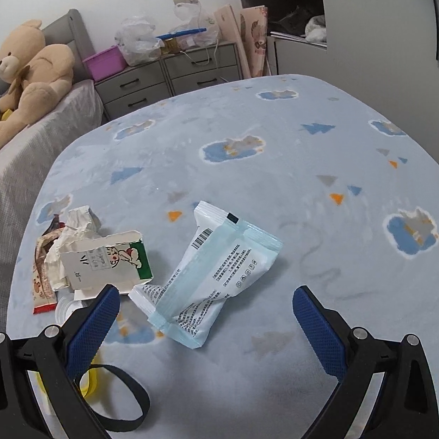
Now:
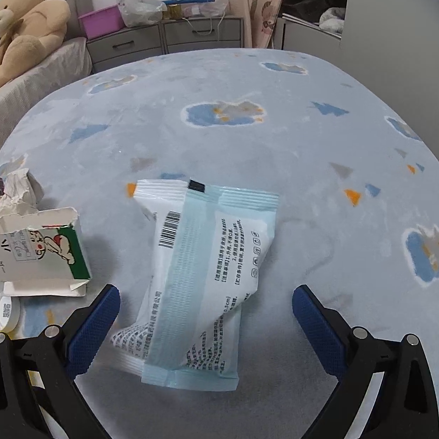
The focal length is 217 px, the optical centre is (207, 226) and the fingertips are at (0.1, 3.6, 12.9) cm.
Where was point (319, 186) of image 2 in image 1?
[310, 195]
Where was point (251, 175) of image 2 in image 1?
[257, 195]
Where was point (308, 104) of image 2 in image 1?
[299, 127]
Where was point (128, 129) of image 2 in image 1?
[159, 169]
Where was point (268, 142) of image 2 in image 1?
[268, 168]
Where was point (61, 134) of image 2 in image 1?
[101, 176]
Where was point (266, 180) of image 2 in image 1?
[269, 197]
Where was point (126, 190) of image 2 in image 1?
[168, 216]
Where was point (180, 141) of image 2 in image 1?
[203, 176]
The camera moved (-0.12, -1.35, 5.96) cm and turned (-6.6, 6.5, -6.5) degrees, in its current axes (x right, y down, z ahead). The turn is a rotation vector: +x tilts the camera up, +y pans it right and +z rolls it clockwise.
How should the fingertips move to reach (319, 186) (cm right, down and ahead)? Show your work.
Match in image 1: (310, 195)
Lens distortion: noticeable, but triangulation still works here
With the camera's turn undone = (310, 195) rotated by (6.6, -6.5, 6.5) degrees = (287, 181)
Disparity in x = 287 - 319 = -32 px
Pixels from centre = 287 - 207 = 80 px
Depth = (focal length × move right - pixels from centre × move ahead) / disparity = (217 × (-0.12) - 80 × 5.96) / (-32) = (-26.04 - 476.8) / (-32) = -502.84 / (-32) = 15.7 cm
Right of the camera ≈ 9.2 cm
Down from the camera ≈ -3.3 cm
Offset = (right, down, depth) - fingertips = (9.2, -3.3, 15.7) - (0.1, 3.6, 12.9) = (9.1, -6.9, 2.8) cm
Is that point where the fingertips would close? no
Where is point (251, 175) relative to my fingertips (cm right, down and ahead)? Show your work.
Match in image 1: (257, 195)
Lens distortion: small
With the camera's turn undone = (257, 195) rotated by (6.6, -6.5, 6.5) degrees = (237, 174)
Disparity in x = 237 - 251 = -14 px
Pixels from centre = 237 - 207 = 30 px
Depth = (focal length × move right - pixels from centre × move ahead) / disparity = (217 × (-0.12) - 30 × 5.96) / (-14) = (-26.04 - 178.8) / (-14) = -204.84 / (-14) = 14.6 cm
Right of the camera ≈ 3.1 cm
Down from the camera ≈ -3.6 cm
Offset = (right, down, depth) - fingertips = (3.1, -3.6, 14.6) - (0.1, 3.6, 12.9) = (3.0, -7.2, 1.7) cm
Is that point where the fingertips would close? no
